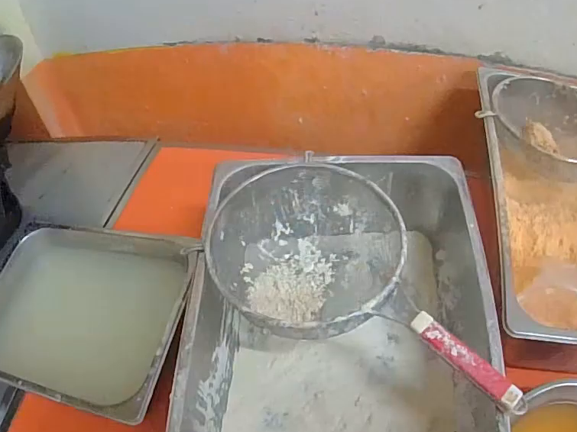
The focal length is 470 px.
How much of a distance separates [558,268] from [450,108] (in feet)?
1.526

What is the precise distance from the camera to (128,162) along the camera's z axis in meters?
0.935

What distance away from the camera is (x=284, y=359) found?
0.590 metres

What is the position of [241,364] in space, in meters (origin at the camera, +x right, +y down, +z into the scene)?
(-0.059, 0.194, 0.589)

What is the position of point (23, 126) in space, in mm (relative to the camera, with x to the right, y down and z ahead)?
(-670, -244, 1051)

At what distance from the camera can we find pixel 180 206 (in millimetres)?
816

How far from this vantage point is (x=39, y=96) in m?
1.114

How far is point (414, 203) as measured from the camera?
0.662m

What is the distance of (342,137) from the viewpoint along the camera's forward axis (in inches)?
41.10

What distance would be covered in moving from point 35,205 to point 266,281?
578 mm

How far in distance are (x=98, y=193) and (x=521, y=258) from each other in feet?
2.544

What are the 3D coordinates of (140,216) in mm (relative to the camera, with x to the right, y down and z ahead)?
(-262, -2, 801)

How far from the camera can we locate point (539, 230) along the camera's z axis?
67.8 cm

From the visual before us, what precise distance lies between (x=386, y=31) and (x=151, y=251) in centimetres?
58.2

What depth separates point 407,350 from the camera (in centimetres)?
58.9

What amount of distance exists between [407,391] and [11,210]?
814mm

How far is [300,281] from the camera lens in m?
0.583
